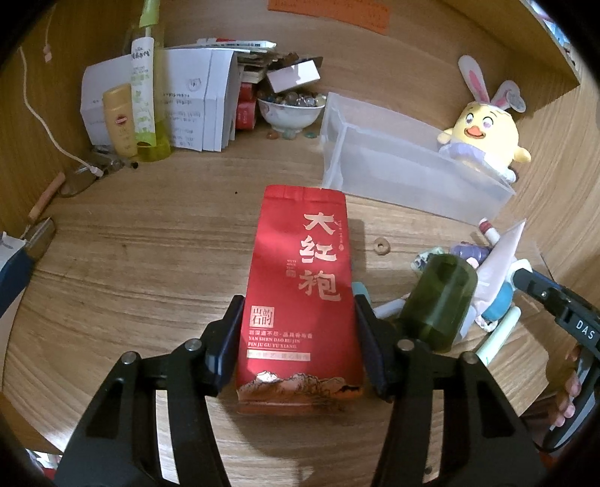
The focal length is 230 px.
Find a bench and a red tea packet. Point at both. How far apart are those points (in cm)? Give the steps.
Bench: pixel (149, 262), depth ≈ 14.3 cm
Red tea packet: pixel (300, 299), depth ≈ 10.6 cm
Offset across the image ≈ 11.1 cm
Depth offset = 14.3 - 10.6 = 3.7 cm
Distance = sqrt(offset across the image^2 + depth offset^2) = sqrt(11.1^2 + 3.7^2) = 11.7 cm
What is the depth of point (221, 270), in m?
0.151
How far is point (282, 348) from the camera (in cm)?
9.0
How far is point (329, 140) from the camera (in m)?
0.248
